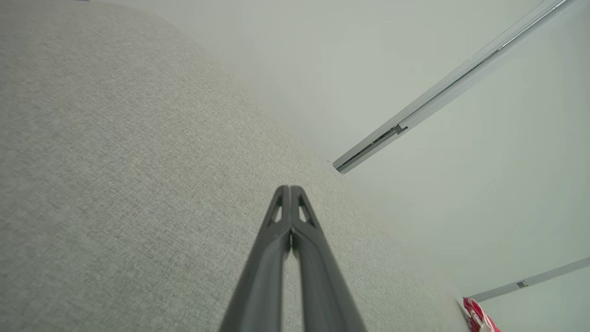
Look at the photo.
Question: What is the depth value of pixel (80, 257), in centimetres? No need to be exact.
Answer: About 12 centimetres.

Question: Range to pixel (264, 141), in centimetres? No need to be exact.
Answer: About 32 centimetres.

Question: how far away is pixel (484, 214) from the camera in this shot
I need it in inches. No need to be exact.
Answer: About 33 inches.

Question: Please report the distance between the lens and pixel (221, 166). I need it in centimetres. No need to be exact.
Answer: About 23 centimetres.

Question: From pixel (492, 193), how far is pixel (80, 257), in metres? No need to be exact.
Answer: About 1.08 metres.

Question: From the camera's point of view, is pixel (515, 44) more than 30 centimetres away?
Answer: Yes.

